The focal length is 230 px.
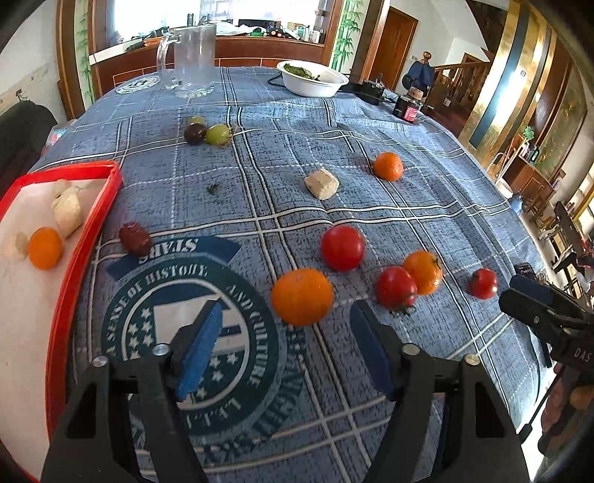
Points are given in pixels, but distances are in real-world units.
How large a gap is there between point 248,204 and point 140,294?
11.4 cm

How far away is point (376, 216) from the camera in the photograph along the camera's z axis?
20.8 cm

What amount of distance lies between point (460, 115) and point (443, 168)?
324.4 cm

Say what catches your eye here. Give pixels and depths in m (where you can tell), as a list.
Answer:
- glass mug (193,60)
- pale chunk (321,183): 0.198 m
- red-rimmed tray (111,175): 0.154 m
- orange (423,272): 0.145 m
- dark red date (134,239): 0.139 m

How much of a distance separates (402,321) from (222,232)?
153mm

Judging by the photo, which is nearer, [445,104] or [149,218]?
[149,218]

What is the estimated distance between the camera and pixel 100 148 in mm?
205

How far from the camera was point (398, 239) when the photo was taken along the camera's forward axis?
196 millimetres

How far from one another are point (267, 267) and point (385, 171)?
7.13 inches

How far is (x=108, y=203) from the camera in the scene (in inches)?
5.98

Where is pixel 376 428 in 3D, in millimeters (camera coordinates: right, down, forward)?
(56, 113, 97)

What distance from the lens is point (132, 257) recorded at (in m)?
0.144

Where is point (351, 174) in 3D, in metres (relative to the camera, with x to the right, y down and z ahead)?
(0.074, -0.079, 0.244)

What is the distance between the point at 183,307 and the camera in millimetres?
132

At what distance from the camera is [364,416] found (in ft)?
0.338

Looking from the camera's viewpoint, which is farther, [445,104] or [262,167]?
[445,104]

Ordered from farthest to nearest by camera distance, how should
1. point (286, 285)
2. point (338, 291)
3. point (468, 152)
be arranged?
point (468, 152), point (338, 291), point (286, 285)

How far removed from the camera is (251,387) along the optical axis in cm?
11.1
